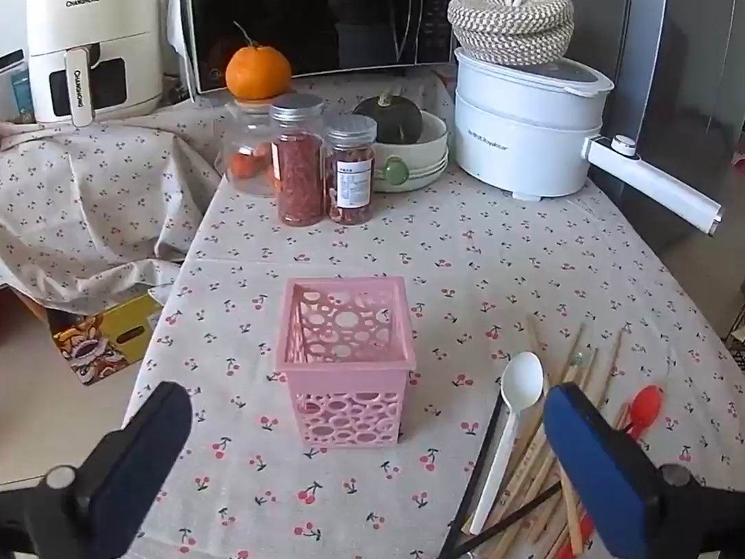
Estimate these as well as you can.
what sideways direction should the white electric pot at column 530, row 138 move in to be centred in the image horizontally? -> left
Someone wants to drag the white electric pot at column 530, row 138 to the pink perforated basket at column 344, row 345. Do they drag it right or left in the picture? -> left
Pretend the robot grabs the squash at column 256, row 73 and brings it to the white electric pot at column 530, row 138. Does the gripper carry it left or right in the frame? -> right
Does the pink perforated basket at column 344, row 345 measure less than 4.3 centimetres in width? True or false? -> false
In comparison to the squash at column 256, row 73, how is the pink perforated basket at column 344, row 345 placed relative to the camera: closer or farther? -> closer
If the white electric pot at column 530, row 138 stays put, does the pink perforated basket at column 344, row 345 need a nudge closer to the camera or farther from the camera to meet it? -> farther
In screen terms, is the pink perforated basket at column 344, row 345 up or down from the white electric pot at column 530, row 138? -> down
